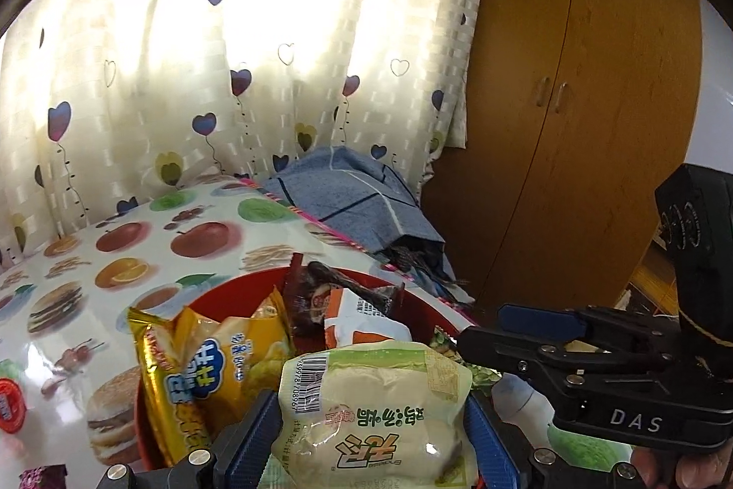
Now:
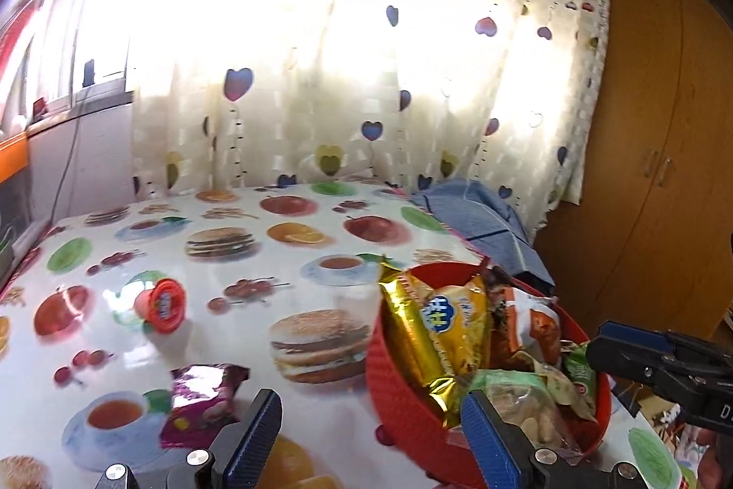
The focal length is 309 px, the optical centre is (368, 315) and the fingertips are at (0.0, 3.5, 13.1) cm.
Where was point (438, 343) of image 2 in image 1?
[185, 422]
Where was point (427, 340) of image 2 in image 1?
[172, 420]
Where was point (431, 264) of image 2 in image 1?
[225, 284]
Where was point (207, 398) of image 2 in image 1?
out of view
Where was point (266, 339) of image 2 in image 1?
[86, 419]
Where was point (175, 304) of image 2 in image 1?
[13, 401]
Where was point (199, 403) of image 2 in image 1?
out of view
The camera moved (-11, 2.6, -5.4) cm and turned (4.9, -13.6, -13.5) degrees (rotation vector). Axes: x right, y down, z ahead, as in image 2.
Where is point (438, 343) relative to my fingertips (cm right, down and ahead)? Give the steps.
In image 1: (185, 422)
Lens distortion: too large to triangulate
Depth ≈ 18.8 cm
Right of the camera = (x - centre x) * depth / focal length = (438 - 368) * 18.8 / 309 = 4.3 cm
Down from the camera = (y - centre y) * depth / focal length = (343 - 315) * 18.8 / 309 = 1.7 cm
Offset = (right, down, depth) - fingertips = (4.3, 1.7, 18.8) - (0.0, 3.5, 13.1) = (4.3, -1.8, 5.7) cm
Would closing now pinch that exact spot? no
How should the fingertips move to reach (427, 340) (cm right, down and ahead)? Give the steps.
In image 1: (172, 420)
Lens distortion: too large to triangulate
Depth ≈ 18.8 cm
Right of the camera = (x - centre x) * depth / focal length = (427 - 368) * 18.8 / 309 = 3.6 cm
Down from the camera = (y - centre y) * depth / focal length = (340 - 315) * 18.8 / 309 = 1.5 cm
Offset = (right, down, depth) - fingertips = (3.6, 1.5, 18.8) - (0.0, 3.5, 13.1) = (3.6, -2.0, 5.7) cm
Would closing now pinch that exact spot? no
